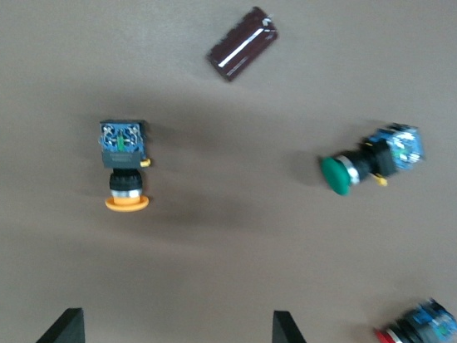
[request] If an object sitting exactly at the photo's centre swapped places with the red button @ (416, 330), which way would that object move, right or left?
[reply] Right.
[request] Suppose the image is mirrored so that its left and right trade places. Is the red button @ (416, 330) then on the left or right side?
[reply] Left.
